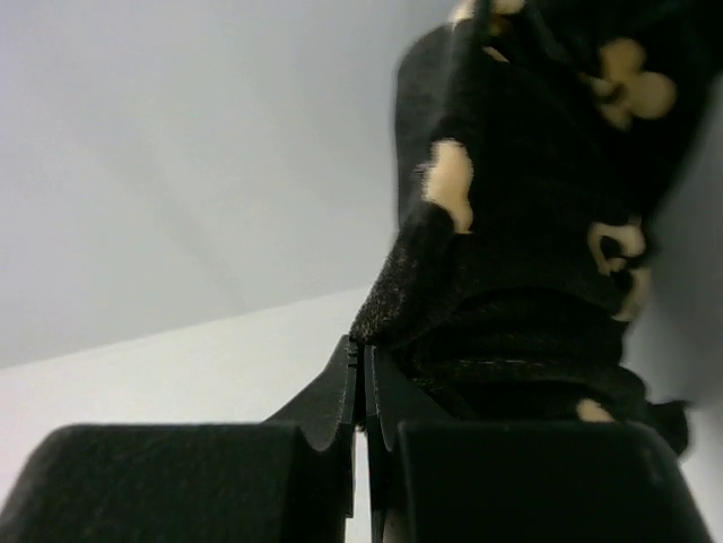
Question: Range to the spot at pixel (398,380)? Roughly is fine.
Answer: I'd estimate 10 cm.

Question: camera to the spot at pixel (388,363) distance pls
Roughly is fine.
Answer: Somewhere near 11 cm.

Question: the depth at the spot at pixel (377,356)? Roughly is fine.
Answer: The depth is 12 cm.

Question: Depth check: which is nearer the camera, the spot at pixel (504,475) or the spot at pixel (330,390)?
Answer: It's the spot at pixel (504,475).

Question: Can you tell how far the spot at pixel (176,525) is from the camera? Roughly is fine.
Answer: Depth: 3 cm.

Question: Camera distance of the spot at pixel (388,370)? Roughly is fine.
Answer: The depth is 11 cm.

